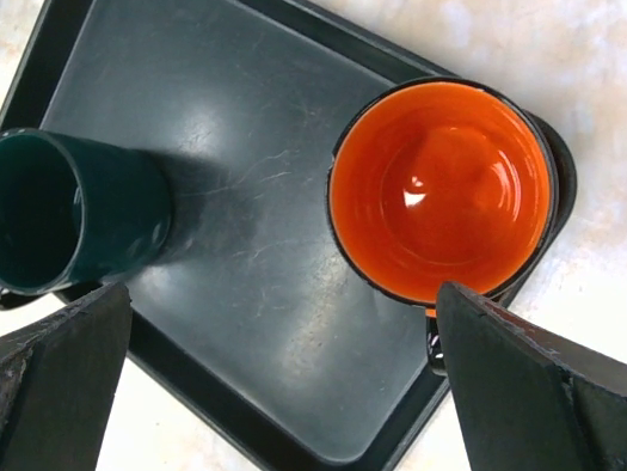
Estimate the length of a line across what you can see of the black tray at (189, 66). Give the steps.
True size: about 23.9 cm
Opposite edges: (154, 377), (333, 16)
Size in the image = sqrt((333 - 154)^2 + (377 - 16)^2) = 403 px
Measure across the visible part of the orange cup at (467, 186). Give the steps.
True size: about 8.6 cm
Opposite edges: (329, 212), (554, 170)
Size in the image = sqrt((554 - 329)^2 + (212 - 170)^2) = 229 px
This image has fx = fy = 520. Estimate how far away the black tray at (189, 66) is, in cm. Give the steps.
Distance = focal length * true size / size in the image = 520 * 23.9 / 403 = 30.8 cm
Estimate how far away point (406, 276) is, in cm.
23.4
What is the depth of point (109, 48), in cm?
35.3
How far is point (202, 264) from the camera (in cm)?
33.4
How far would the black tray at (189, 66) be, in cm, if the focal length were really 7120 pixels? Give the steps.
Distance = focal length * true size / size in the image = 7120 * 23.9 / 403 = 422.3 cm
